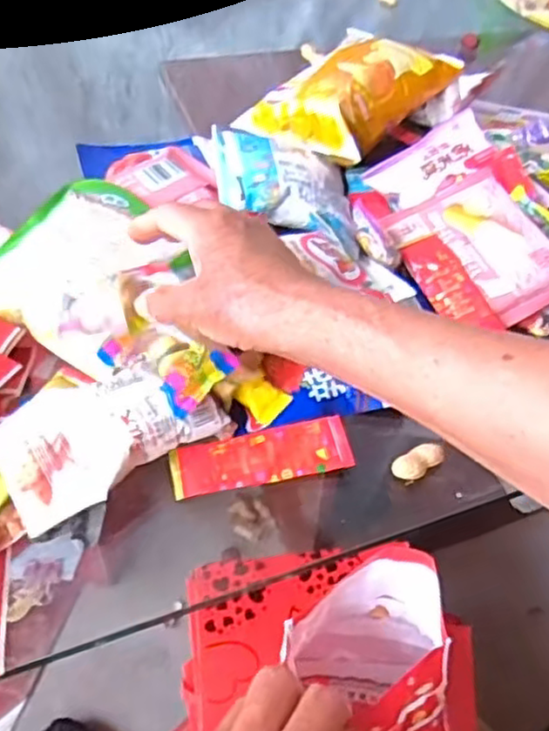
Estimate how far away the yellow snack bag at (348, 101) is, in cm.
65.1
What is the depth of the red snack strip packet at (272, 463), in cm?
41.3
